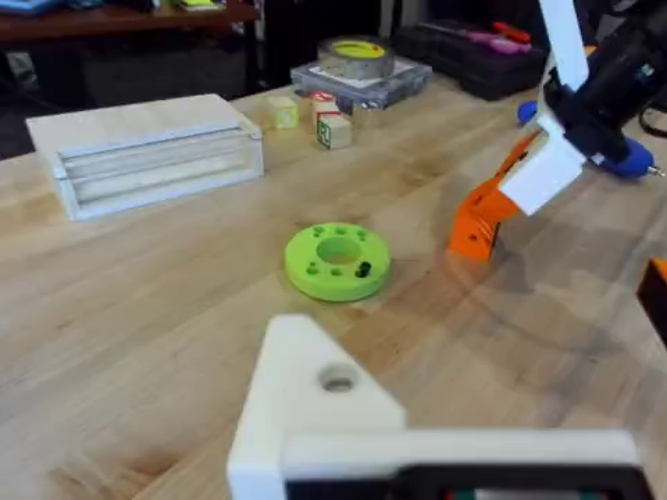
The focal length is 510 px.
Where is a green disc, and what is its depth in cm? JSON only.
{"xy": [336, 256], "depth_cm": 44.7}
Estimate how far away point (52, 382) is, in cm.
31.9
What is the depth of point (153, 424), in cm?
30.5
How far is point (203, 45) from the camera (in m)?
3.386
